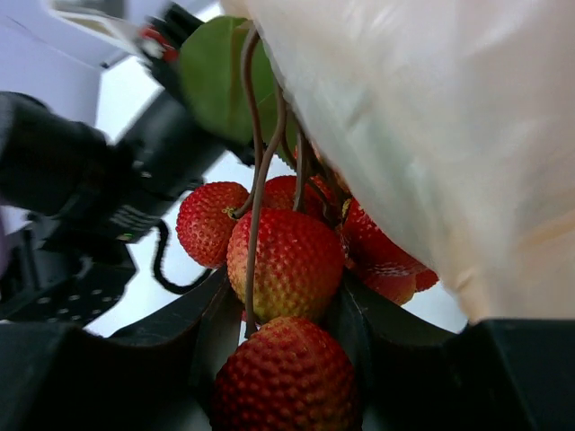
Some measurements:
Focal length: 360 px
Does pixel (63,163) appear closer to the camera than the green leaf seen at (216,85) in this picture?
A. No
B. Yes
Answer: A
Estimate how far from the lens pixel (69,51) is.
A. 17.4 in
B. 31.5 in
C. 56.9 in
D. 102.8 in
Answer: B
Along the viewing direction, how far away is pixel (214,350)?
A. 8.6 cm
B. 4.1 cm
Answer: A
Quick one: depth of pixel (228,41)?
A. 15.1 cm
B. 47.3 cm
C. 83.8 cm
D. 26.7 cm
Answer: A
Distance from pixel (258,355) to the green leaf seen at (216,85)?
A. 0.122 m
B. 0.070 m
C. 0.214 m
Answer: A
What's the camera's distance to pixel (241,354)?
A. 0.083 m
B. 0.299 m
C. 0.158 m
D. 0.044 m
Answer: A
